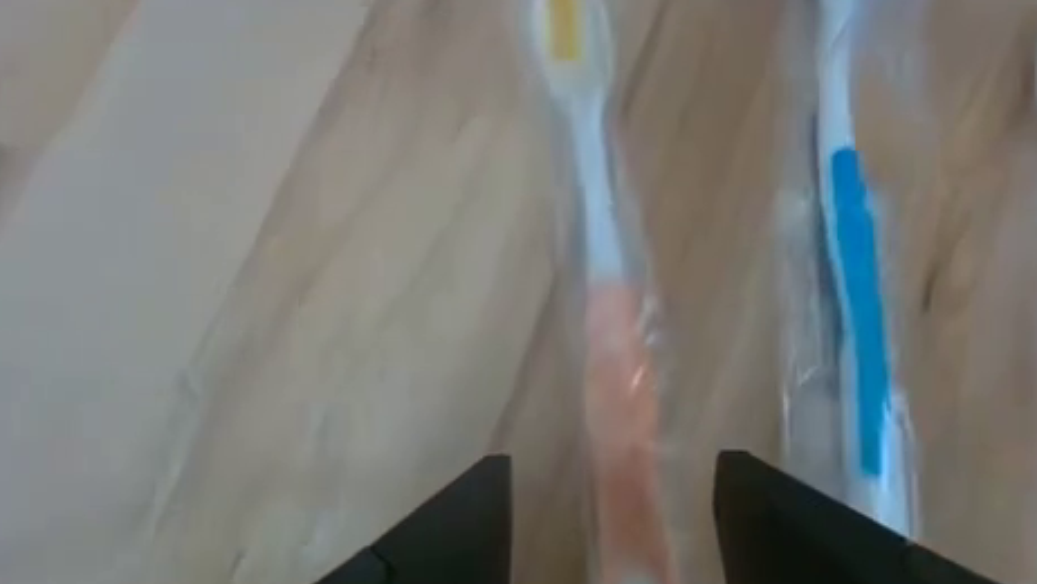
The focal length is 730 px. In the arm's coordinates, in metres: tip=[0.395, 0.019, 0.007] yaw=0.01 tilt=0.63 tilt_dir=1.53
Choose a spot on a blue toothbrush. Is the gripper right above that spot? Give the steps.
Blue toothbrush: pixel (854, 272)
Where the gripper would land: (610, 482)
Error right in the image ~ 0.045 m
Error up in the image ~ 0.038 m
Image right, in the arm's axes = (cos(yaw), sin(yaw)) = (cos(0.01), sin(0.01)) = (1.000, 0.010)
Image up, in the arm's axes = (-sin(yaw), cos(yaw)) = (-0.010, 1.000)
Move = error right * image right + error up * image up = 0.045 * (1.000, 0.010) + 0.038 * (-0.010, 1.000) = (0.045, 0.038) m
Target = tip + move = (0.395, 0.019) + (0.045, 0.038) = (0.440, 0.057) m
Distance to move = sqrt(0.045**2 + 0.038**2) = 0.059 m
Lined up (within 0.02 m)? 0.059 >= 0.02, so no
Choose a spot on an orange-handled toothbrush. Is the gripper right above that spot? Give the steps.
Orange-handled toothbrush: pixel (604, 362)
Where the gripper would land: (610, 482)
Error right in the image ~ -0.001 m
Error up in the image ~ 0.021 m
Image right, in the arm's axes = (cos(yaw), sin(yaw)) = (cos(0.01), sin(0.01)) = (1.000, 0.010)
Image up, in the arm's axes = (-sin(yaw), cos(yaw)) = (-0.010, 1.000)
Move = error right * image right + error up * image up = -0.001 * (1.000, 0.010) + 0.021 * (-0.010, 1.000) = (-0.001, 0.021) m
Target = tip + move = (0.395, 0.019) + (-0.001, 0.021) = (0.394, 0.040) m
Distance to move = sqrt((-0.001)**2 + 0.021**2) = 0.021 m
Lined up (within 0.02 m)? 0.021 >= 0.02, so no
